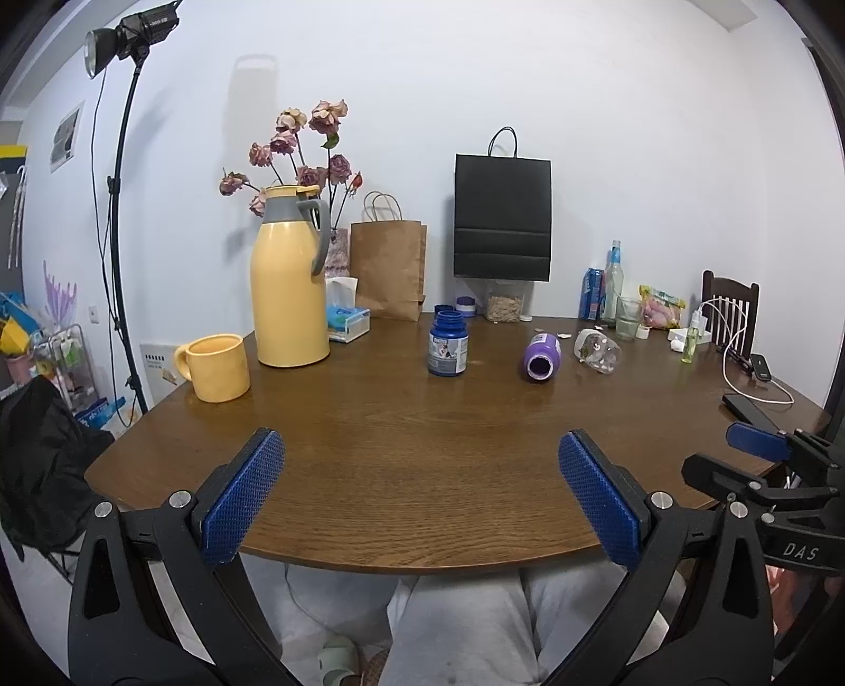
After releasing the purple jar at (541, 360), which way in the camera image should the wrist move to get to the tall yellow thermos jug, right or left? left
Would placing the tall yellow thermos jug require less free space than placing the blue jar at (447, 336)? no
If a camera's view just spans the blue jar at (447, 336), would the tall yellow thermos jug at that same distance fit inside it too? no
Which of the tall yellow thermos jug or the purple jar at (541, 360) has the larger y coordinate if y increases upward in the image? the tall yellow thermos jug
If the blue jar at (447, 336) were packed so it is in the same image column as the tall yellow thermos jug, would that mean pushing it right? no
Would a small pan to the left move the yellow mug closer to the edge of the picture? no
